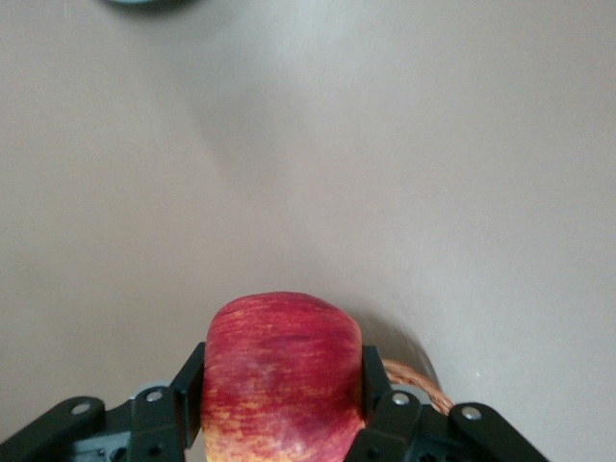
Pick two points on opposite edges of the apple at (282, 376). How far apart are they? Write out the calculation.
Real size ≈ 5.5 cm
Edge pixels: (204, 376), (361, 376)
Apparent size = 361 - 204 = 157 px
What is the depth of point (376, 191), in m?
0.396
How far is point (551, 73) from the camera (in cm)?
35.9
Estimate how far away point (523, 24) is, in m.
0.355
